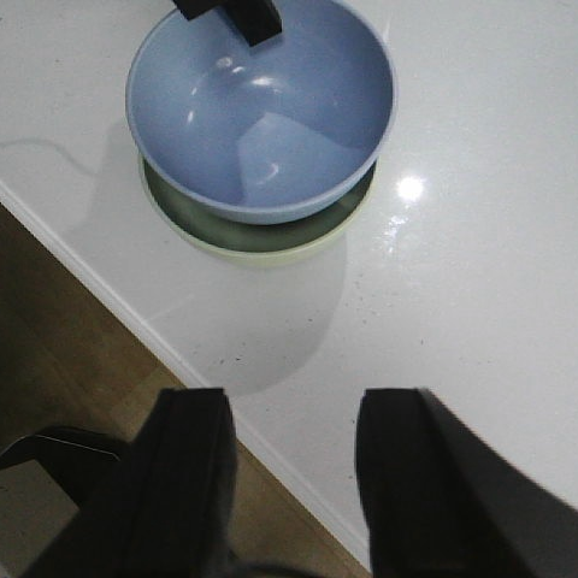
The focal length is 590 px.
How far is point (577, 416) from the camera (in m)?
0.334
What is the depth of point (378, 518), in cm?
9.0
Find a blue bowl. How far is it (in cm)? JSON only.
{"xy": [265, 131], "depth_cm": 37.4}
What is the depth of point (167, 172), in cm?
30.5
